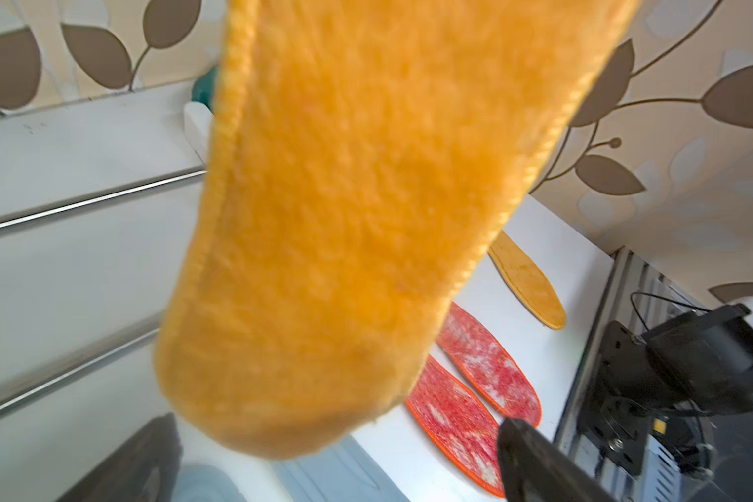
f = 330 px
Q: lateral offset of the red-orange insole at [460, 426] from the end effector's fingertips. Right: 4.9 inches.
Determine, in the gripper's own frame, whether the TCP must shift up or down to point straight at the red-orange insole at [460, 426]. Down.
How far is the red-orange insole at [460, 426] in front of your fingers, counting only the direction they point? 6.4 inches.
